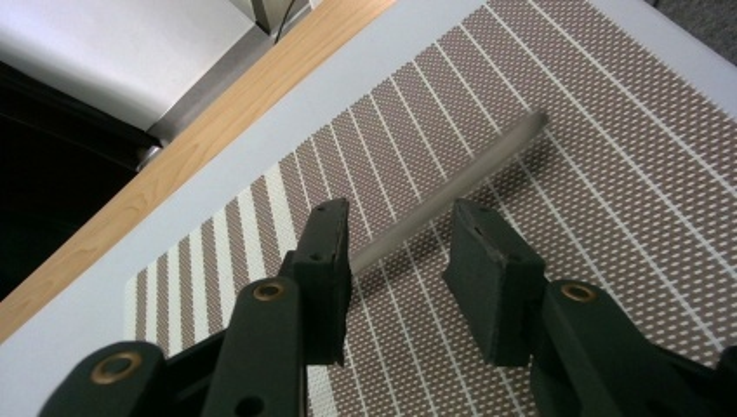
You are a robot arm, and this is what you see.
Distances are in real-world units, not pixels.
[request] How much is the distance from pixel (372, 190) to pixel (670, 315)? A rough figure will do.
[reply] 0.11 m
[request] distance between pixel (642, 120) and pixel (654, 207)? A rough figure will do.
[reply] 0.03 m
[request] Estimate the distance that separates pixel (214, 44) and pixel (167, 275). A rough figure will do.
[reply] 1.61 m
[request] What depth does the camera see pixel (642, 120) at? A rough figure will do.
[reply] 0.12 m
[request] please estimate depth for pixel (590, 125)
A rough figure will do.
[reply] 0.12 m
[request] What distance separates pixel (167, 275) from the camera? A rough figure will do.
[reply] 0.23 m
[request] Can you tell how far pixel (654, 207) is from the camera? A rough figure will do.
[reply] 0.11 m
